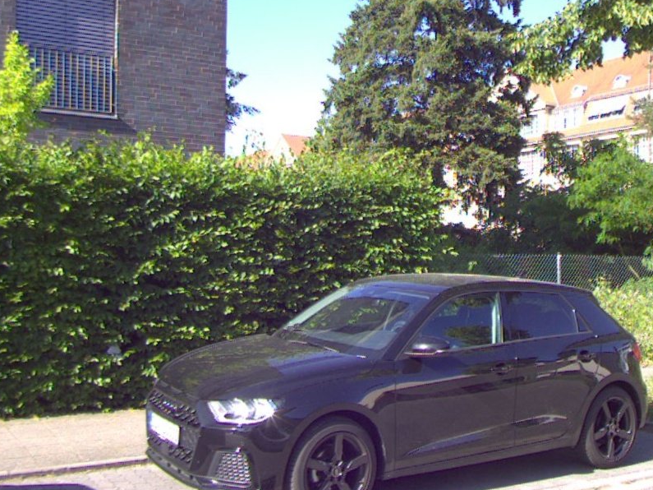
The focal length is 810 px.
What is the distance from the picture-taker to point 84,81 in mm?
13895

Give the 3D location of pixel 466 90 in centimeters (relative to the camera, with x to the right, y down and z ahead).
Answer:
(620, -657, 3608)

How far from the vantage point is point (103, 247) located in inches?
323

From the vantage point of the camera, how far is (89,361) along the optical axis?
7.84 m

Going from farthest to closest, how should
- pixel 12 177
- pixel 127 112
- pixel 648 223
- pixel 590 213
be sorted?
1. pixel 648 223
2. pixel 590 213
3. pixel 127 112
4. pixel 12 177

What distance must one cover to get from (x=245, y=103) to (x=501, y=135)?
20.8 m

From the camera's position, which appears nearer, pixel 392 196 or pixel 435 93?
pixel 392 196

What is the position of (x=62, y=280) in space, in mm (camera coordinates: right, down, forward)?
(-2540, 329, 7750)

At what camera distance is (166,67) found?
47.9 feet

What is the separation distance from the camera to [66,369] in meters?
7.74

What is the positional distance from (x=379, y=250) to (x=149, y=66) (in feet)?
22.9

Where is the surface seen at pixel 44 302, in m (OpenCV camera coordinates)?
(-2.71, 0.53, 7.75)

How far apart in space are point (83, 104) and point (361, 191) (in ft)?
21.8

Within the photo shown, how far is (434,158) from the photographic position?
35.4 metres

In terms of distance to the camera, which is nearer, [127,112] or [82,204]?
[82,204]

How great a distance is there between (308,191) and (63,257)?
2.73 m

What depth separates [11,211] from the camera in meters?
7.52

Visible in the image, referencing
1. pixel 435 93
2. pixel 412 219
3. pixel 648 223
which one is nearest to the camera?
pixel 412 219

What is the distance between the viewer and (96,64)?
552 inches

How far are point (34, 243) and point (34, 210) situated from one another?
1.04 ft

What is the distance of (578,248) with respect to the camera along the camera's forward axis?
22.9m

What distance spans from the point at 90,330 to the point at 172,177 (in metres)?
1.73

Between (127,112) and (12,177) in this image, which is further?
(127,112)
